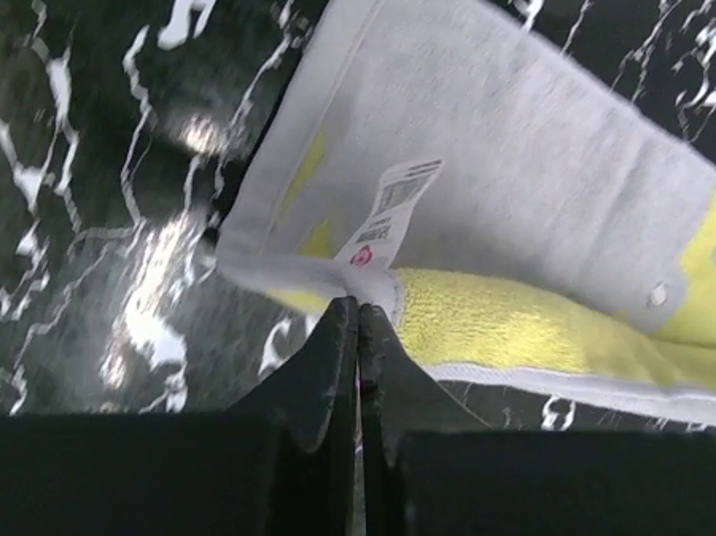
> the spot at pixel (659, 330) or the white label at pixel (390, 205) nearer to camera
Options: the spot at pixel (659, 330) | the white label at pixel (390, 205)
the white label at pixel (390, 205)
> the spot at pixel (373, 178) or the spot at pixel (10, 277) nearer to camera
Options: the spot at pixel (373, 178) | the spot at pixel (10, 277)
the spot at pixel (10, 277)
> the towel at pixel (525, 194) or the spot at pixel (0, 59) nearer to camera
Options: the towel at pixel (525, 194) | the spot at pixel (0, 59)
the spot at pixel (0, 59)
> the spot at pixel (600, 137) or the spot at pixel (452, 35) nearer to camera
Options: the spot at pixel (600, 137) | the spot at pixel (452, 35)
the spot at pixel (452, 35)
